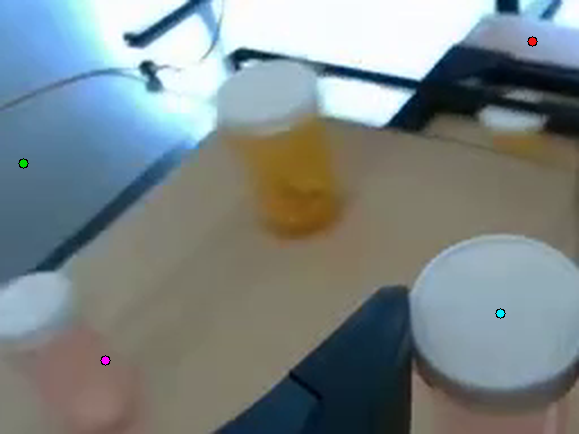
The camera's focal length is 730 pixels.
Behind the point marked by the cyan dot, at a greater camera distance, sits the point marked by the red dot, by 58 centimeters.
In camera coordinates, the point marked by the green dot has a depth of 252 centimeters.
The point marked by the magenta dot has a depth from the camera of 28 centimeters.
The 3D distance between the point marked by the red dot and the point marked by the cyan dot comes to 64 centimeters.
